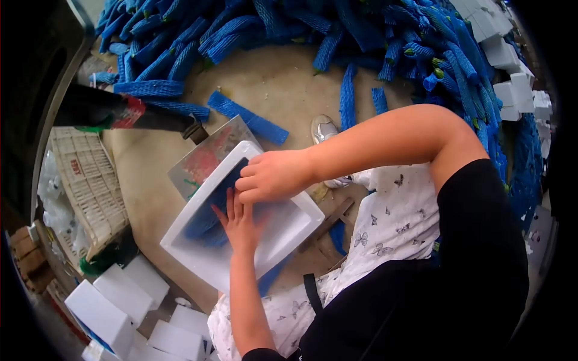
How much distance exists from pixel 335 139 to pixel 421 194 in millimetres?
175

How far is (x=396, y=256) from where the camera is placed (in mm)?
302

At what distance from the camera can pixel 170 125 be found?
44.8cm

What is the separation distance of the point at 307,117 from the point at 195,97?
0.384 m

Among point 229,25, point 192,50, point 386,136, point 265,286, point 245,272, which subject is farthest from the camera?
point 265,286

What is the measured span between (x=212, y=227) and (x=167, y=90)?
442mm

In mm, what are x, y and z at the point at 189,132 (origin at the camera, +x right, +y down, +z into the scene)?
(-260, -121, 471)

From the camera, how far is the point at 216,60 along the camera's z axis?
1.479 ft

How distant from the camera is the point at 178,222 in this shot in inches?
13.68

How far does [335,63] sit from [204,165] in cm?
52.7

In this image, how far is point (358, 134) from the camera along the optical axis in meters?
0.213

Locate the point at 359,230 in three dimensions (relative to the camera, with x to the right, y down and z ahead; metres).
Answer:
(0.184, 0.131, 0.395)

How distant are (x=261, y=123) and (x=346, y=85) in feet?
1.024

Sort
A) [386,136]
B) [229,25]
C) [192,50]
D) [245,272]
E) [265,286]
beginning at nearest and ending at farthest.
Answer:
[386,136]
[245,272]
[229,25]
[192,50]
[265,286]

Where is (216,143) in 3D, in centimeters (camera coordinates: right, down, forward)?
(-18.3, -8.9, 49.7)

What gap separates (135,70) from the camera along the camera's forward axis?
17.22 inches

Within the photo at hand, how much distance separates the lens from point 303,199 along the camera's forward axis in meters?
0.372

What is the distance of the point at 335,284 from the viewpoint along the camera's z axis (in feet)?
1.211

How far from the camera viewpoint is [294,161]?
26.3 cm

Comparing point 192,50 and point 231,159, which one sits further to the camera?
point 192,50

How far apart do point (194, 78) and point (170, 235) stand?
1.628ft

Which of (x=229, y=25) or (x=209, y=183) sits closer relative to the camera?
(x=209, y=183)
